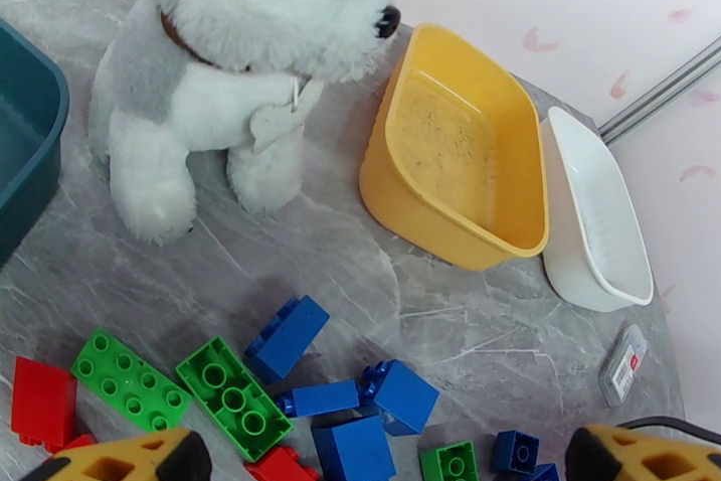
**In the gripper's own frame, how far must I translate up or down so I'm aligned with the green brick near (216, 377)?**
Down: 0.069m

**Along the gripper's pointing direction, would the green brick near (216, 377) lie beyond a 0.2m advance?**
No

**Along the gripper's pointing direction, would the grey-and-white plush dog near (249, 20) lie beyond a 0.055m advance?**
Yes

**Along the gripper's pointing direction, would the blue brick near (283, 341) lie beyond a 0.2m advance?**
No

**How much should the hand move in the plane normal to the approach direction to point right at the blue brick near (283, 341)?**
Left: 0.059m, then down: 0.059m

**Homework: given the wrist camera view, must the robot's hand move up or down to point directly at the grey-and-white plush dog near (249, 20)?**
up

